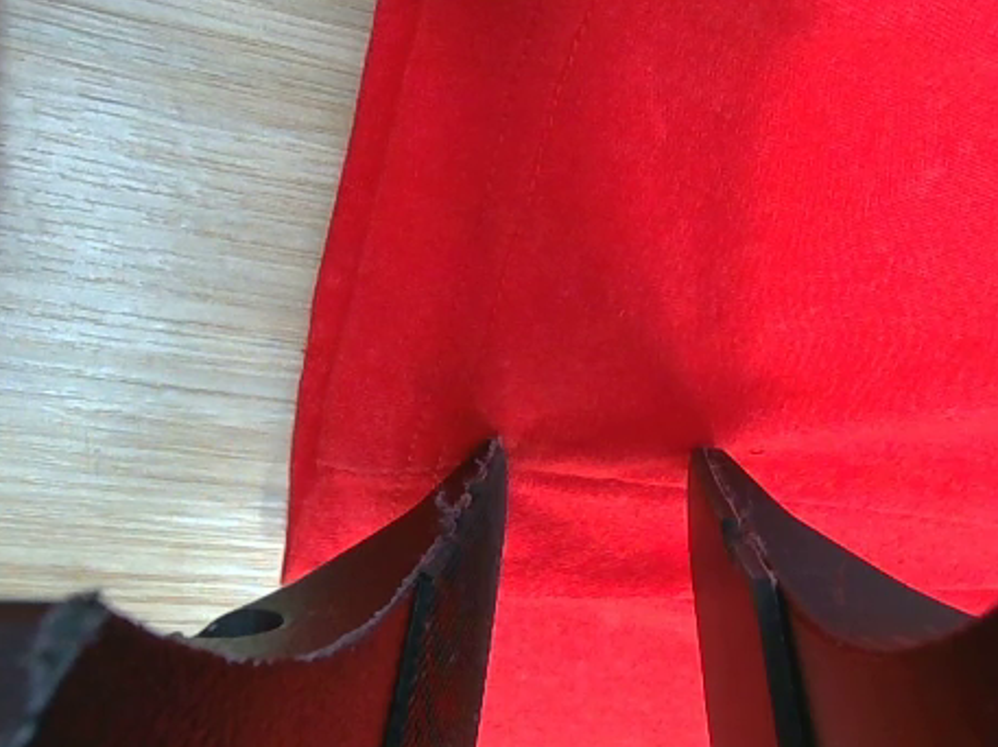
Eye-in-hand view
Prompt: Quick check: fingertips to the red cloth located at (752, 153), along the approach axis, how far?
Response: 2.7 cm in the pointing direction.

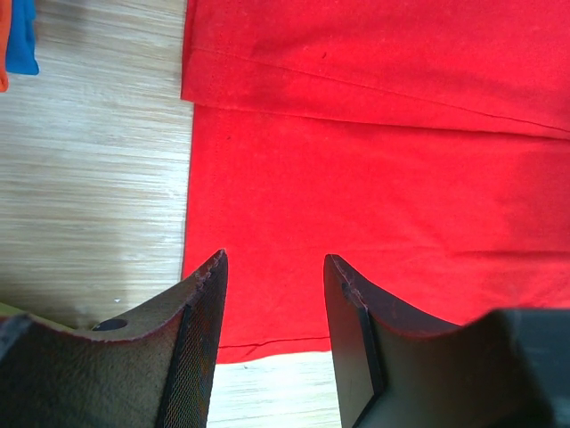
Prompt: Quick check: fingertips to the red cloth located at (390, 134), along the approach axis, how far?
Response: 11.8 cm in the pointing direction.

